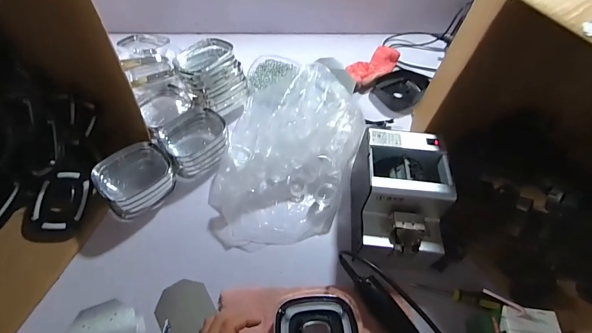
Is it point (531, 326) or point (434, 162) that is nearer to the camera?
point (531, 326)

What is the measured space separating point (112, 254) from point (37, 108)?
0.937 ft

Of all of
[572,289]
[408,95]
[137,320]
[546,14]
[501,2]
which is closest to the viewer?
[546,14]

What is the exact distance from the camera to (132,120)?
1.959 ft

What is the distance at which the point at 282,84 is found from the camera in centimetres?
67.8

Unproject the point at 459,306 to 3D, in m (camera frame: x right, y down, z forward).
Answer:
(0.252, 0.216, 0.525)

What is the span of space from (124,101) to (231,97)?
0.211m

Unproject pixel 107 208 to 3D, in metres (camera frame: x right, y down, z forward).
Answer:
(-0.328, 0.073, 0.570)

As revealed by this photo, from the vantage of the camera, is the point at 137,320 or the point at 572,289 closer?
the point at 137,320

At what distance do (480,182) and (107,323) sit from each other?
2.173ft

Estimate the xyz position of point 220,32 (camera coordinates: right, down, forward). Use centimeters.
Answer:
(-20.3, -36.1, 89.2)

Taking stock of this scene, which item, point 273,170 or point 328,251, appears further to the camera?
point 273,170

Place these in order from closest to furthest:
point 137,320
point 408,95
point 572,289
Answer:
point 137,320 → point 572,289 → point 408,95

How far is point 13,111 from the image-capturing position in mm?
531

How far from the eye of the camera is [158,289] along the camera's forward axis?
1.690 ft

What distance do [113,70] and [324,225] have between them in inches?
16.89

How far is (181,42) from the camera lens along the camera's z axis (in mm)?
839

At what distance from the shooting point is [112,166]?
0.555 m

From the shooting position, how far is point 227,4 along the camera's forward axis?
0.854 metres

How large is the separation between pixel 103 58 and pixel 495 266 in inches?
27.78

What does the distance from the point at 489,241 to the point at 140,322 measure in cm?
57.7

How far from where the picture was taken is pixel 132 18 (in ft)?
2.694

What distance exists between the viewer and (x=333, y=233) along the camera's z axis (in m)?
0.588
